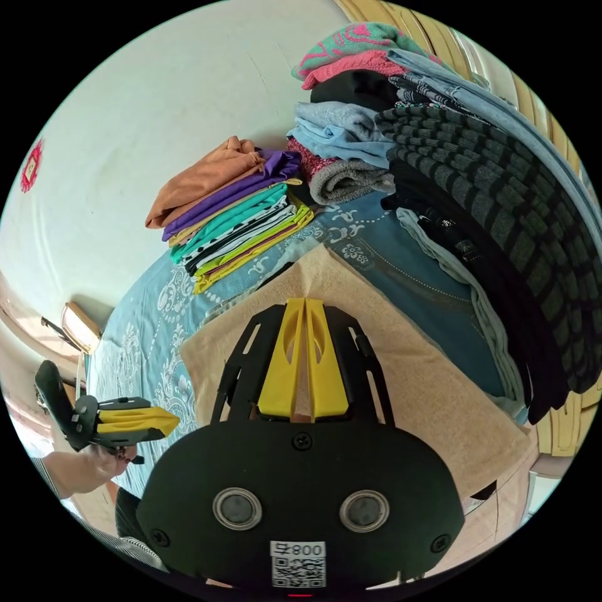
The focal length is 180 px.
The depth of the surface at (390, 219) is 33.1 centimetres.
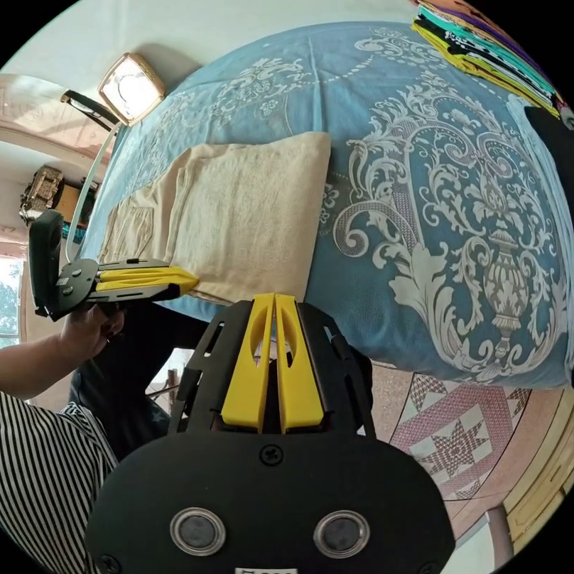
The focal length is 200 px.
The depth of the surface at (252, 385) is 6.6 centimetres.
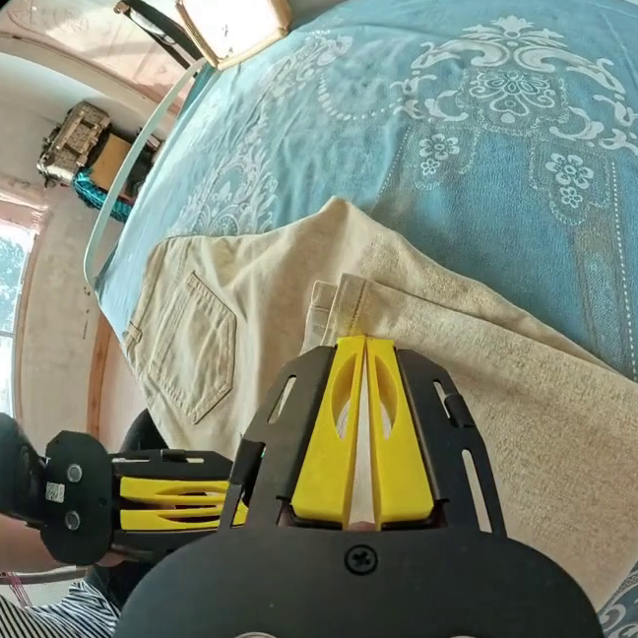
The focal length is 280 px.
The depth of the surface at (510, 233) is 15.4 centimetres.
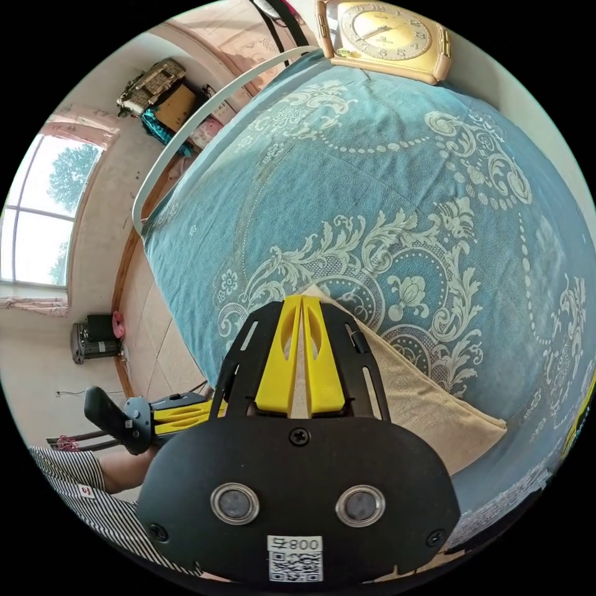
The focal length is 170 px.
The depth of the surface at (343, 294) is 19.8 centimetres.
